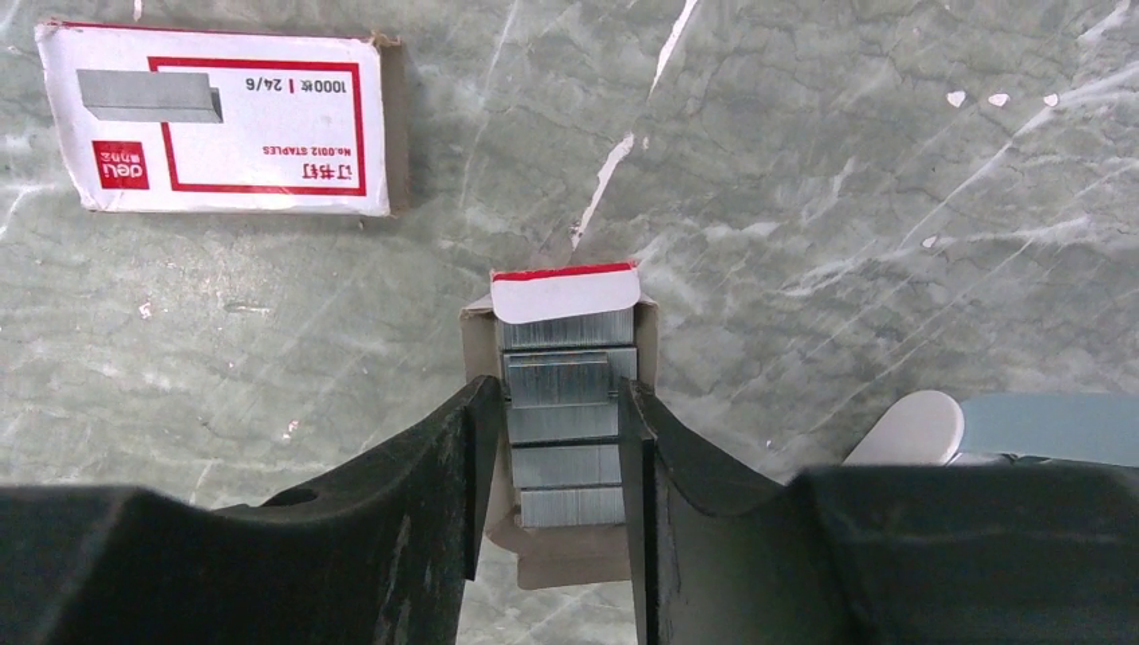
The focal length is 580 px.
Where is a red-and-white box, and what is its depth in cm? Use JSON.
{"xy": [215, 121], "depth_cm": 12.2}
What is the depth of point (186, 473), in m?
0.164
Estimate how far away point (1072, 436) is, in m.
0.121
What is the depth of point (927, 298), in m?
0.158
